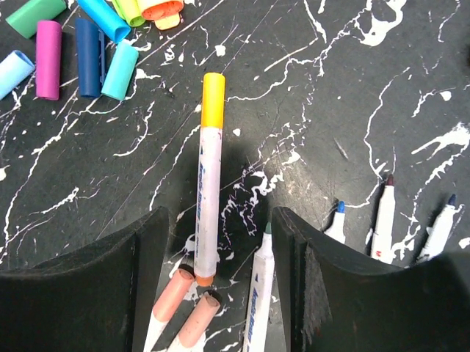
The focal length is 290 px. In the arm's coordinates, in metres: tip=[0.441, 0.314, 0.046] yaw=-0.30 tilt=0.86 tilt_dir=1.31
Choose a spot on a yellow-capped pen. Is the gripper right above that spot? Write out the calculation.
Yellow-capped pen: pixel (209, 184)
Where the gripper would land: (222, 206)
Gap right in the image ~ -0.007 m
Gap up in the image ~ 0.012 m
Image right, in the arm's axes = (cos(yaw), sin(yaw)) = (cos(-0.30), sin(-0.30)) = (0.955, -0.296)
Image up, in the arm's axes = (-sin(yaw), cos(yaw)) = (0.296, 0.955)
Move = gap right * image right + gap up * image up = -0.007 * (0.955, -0.296) + 0.012 * (0.296, 0.955) = (-0.003, 0.014) m
Target = tip + move = (0.441, 0.314) + (-0.003, 0.014) = (0.438, 0.328) m
Length of the move = sqrt((-0.003)**2 + 0.014**2) = 0.014 m
Lined up (within 0.02 m)? 0.014 < 0.02, so yes
